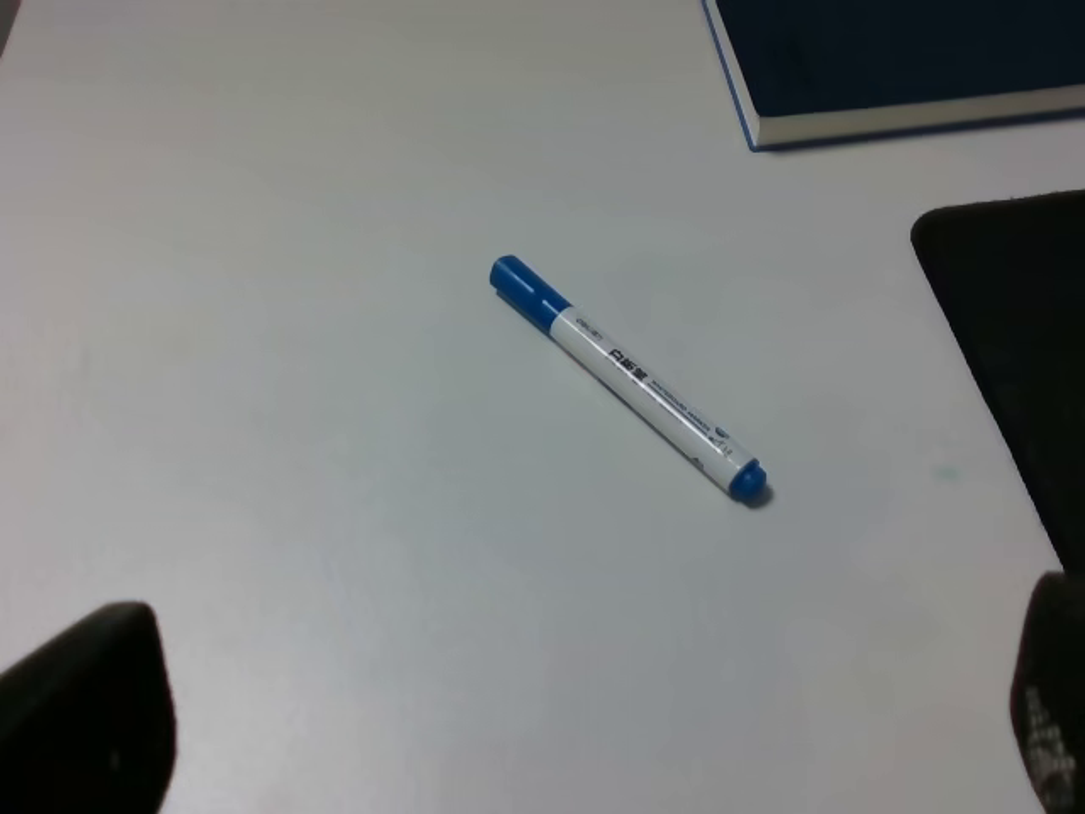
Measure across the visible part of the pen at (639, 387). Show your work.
True size ≈ 14.0 cm
Edge pixels: (495, 262), (763, 496)
Size in pixels = √((763 - 495)² + (496 - 262)²) = 356 px
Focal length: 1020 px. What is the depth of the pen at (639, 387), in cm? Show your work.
Depth = focal length × true size / size in pixels = 1020 × 14.0 / 356 = 40.1 cm
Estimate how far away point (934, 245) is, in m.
0.438
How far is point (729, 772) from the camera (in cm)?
32.3
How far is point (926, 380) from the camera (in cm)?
40.4
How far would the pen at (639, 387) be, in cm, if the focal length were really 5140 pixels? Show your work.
Depth = focal length × true size / size in pixels = 5140 × 14.0 / 356 = 202.1 cm
